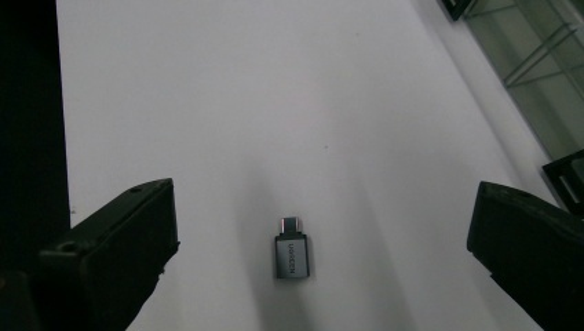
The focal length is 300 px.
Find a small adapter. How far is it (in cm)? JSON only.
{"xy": [292, 268], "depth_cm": 13.0}
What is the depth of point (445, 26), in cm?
17.4
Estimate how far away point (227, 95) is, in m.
0.166
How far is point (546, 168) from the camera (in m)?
0.137
